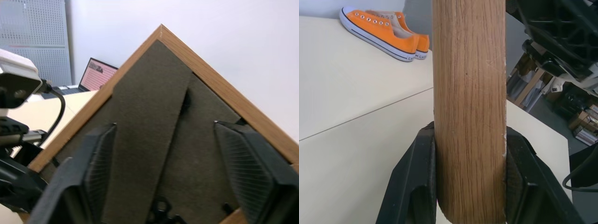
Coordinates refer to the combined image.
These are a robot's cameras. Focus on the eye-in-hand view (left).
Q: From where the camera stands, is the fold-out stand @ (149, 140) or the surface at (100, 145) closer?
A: The surface at (100, 145) sits closer.
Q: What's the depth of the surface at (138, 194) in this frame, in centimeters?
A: The surface at (138, 194) sits about 10.6 centimeters away.
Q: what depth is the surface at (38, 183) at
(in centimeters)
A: Its depth is about 11.1 centimeters.
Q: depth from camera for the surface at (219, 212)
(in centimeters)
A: It's 9.9 centimeters away.
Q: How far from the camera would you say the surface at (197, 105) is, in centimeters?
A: It's roughly 10.6 centimeters from the lens.
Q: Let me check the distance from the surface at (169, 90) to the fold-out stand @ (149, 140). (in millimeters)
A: About 31 millimeters apart.
